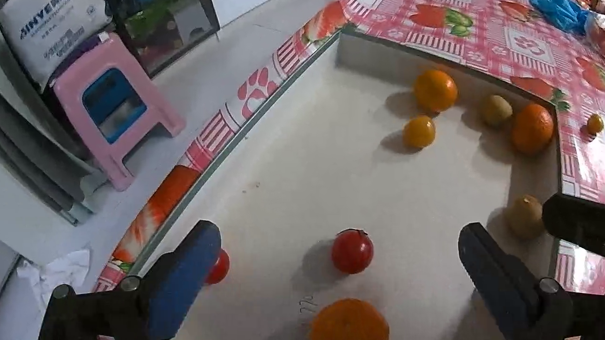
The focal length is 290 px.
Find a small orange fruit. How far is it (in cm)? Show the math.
Position in the image: (419, 131)
Edges: (403, 132), (435, 132)
Size in the image = 435 - 403 = 32 px
Actual size ≈ 2.4 cm
Distance from the camera = focal length * actual size / size in the image = 290 * 2.4 / 32 = 21.8 cm
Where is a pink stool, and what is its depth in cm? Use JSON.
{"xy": [112, 111], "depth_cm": 96.3}
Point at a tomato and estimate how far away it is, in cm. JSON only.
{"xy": [352, 251], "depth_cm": 14.1}
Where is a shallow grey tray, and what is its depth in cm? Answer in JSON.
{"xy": [358, 156], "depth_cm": 20.7}
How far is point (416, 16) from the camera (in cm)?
34.6
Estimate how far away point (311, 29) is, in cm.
26.8
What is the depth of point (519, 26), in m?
0.344
